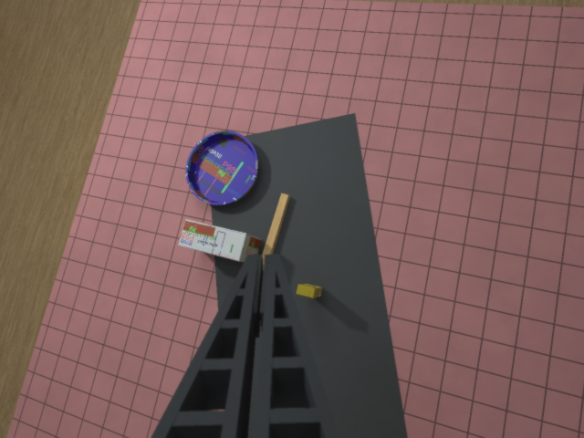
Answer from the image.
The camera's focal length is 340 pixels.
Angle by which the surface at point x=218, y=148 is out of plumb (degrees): 90
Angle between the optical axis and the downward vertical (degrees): 16
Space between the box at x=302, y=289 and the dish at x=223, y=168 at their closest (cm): 13.8
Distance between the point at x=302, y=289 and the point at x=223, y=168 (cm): 20.9
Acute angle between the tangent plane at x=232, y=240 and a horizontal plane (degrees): 0
